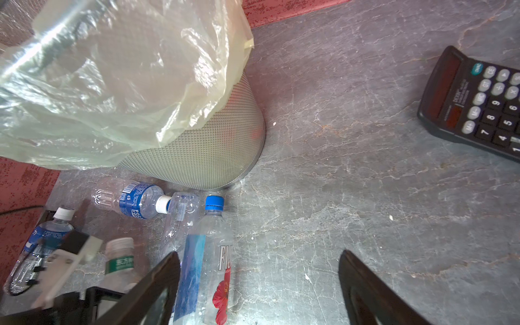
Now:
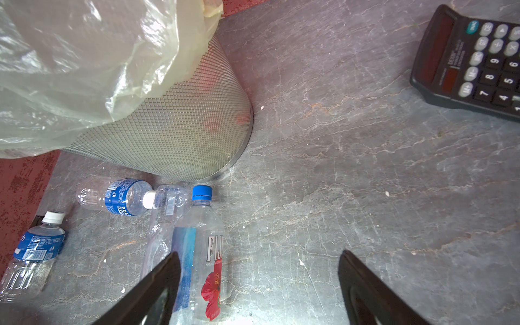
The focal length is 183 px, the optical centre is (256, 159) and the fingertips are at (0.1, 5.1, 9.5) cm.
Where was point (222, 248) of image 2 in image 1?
[231, 258]
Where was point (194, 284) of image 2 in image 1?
[203, 290]
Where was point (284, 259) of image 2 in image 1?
[290, 272]
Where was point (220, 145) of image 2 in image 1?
[235, 159]
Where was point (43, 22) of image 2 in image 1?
[121, 71]
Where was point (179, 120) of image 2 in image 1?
[204, 139]
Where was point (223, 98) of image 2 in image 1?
[242, 117]
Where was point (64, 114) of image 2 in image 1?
[119, 140]
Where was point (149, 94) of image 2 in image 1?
[194, 127]
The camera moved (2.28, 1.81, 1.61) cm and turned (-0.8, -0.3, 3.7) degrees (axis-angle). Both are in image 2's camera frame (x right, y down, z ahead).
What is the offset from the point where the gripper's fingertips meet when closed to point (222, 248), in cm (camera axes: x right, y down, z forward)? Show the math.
In image 1: (231, 258)
Lens distortion: small
Without the rotation = (231, 258) rotated by (0.8, 0.3, -3.7) degrees = (238, 256)
Disparity in x = 238 - 222 = 16 px
Pixels from centre = 238 - 256 = -18 px
Depth = (focal length · move right - pixels from centre · move ahead) / disparity = (183 · 2.28 - (-18) · 1.61) / 16 = (417.24 - (-28.98)) / 16 = 446.22 / 16 = 27.9 cm
Right of the camera ≈ -5.2 cm
Down from the camera ≈ 12.8 cm
Offset = (right, down, depth) - fingertips = (-5.2, 12.8, 27.9) - (0.1, 5.1, 9.5) = (-5.3, 7.7, 18.4) cm
Between the fingers? no
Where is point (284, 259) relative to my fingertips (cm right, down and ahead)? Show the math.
In image 1: (290, 272)
Lens distortion: small
Without the rotation = (290, 272) rotated by (0.8, 0.3, -3.7) degrees = (298, 266)
Disparity in x = 298 - 284 = 14 px
Pixels from centre = 298 - 256 = 42 px
Depth = (focal length · move right - pixels from centre · move ahead) / disparity = (183 · 2.28 - 42 · 1.61) / 14 = (417.24 - 67.62) / 14 = 349.62 / 14 = 25.0 cm
Right of the camera ≈ 3.7 cm
Down from the camera ≈ 12.8 cm
Offset = (right, down, depth) - fingertips = (3.7, 12.8, 25.0) - (0.1, 5.1, 9.5) = (3.6, 7.7, 15.5) cm
Between the fingers? no
